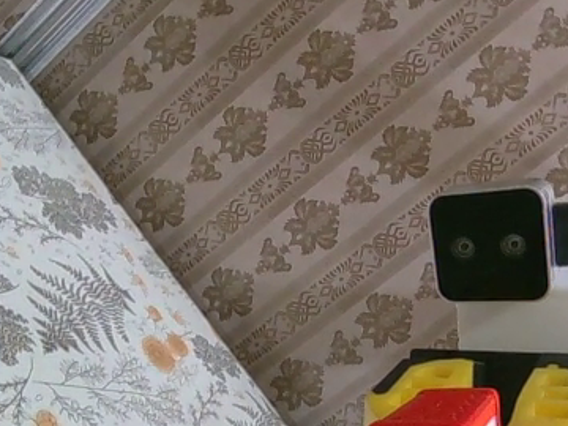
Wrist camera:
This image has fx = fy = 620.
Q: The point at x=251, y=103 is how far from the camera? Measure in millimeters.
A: 752 mm.
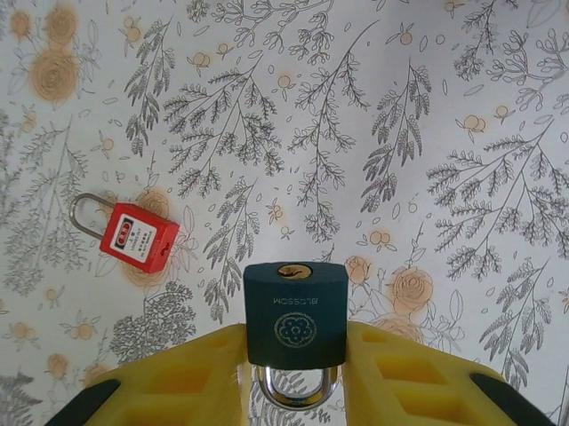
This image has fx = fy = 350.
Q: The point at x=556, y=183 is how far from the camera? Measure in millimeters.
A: 222 mm.
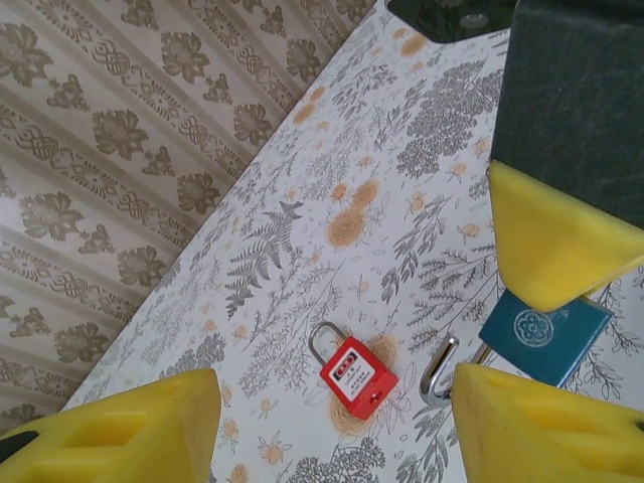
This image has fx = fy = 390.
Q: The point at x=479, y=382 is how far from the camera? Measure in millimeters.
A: 78 mm.
